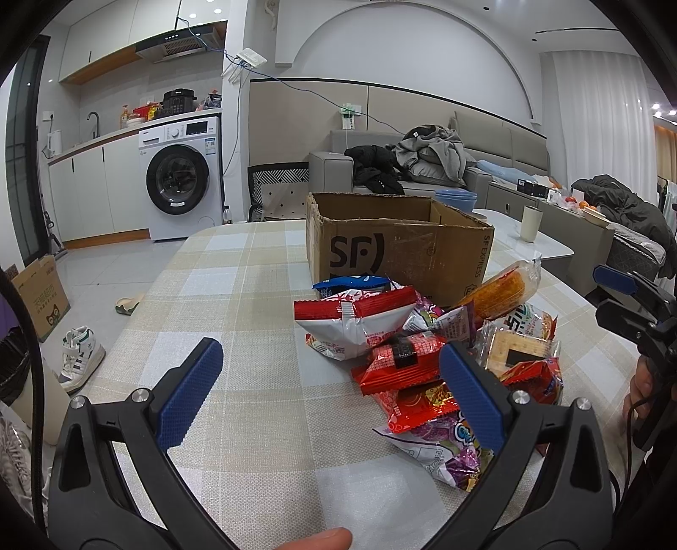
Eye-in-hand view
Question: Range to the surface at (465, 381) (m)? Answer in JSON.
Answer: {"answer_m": 0.08}

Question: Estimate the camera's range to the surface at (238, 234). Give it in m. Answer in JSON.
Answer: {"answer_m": 0.66}

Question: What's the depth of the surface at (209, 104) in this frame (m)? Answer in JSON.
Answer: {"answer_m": 1.92}

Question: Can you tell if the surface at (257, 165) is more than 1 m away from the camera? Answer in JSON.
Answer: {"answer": true}

